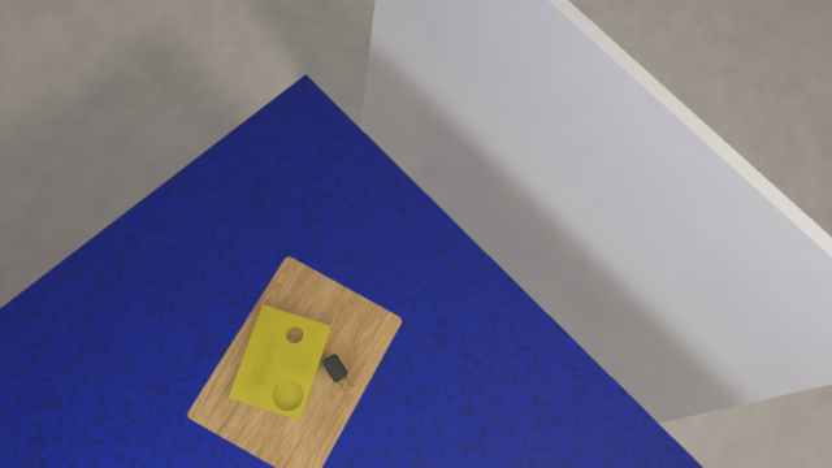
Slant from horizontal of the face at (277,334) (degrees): 1 degree
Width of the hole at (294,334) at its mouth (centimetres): 2.5cm
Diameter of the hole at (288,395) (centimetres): 4.4cm
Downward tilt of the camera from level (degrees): 70 degrees
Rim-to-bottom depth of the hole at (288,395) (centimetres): 0.8cm
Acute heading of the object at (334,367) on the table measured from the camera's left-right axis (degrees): 55 degrees
